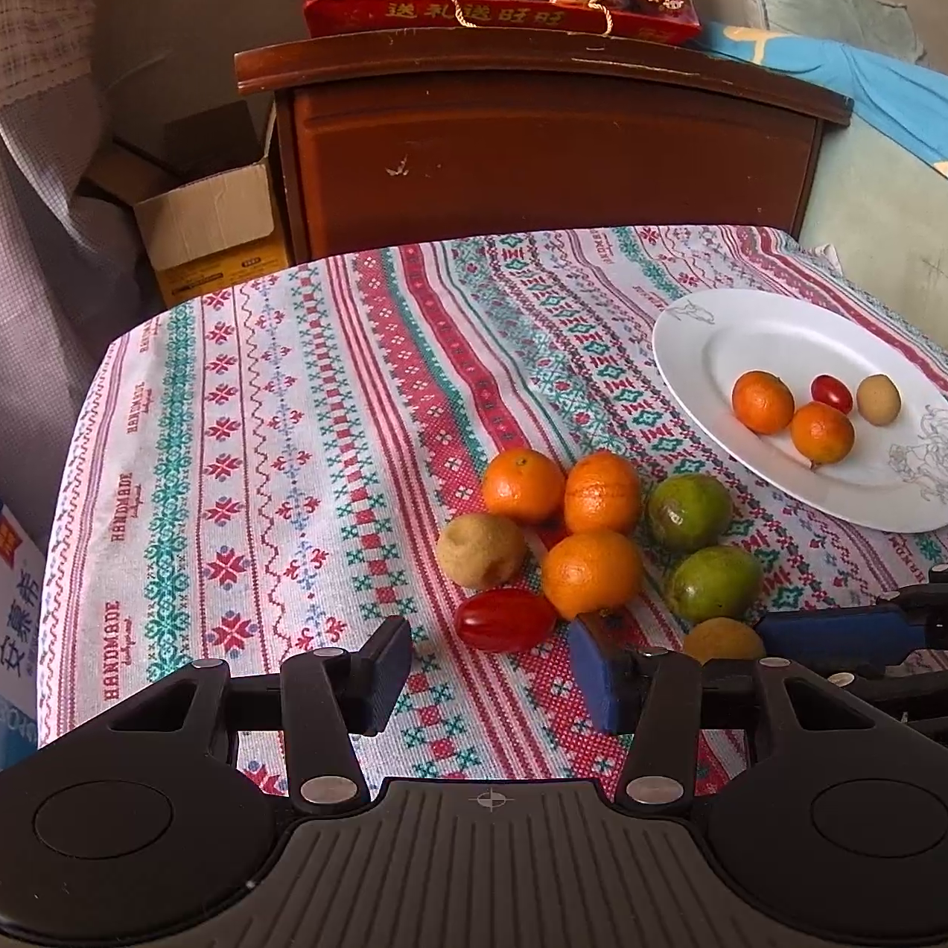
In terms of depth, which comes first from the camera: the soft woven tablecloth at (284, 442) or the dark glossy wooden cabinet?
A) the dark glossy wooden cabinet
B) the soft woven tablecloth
B
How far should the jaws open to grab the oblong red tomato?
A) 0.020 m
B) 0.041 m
A
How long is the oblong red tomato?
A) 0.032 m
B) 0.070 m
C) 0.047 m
A
